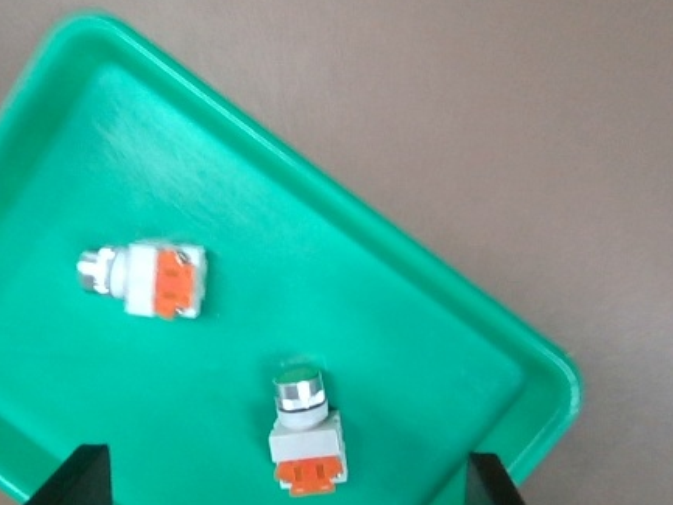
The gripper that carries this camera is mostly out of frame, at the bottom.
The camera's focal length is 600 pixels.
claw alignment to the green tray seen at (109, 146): Left: 11 centimeters and up: 11 centimeters.
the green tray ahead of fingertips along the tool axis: 18 centimeters.
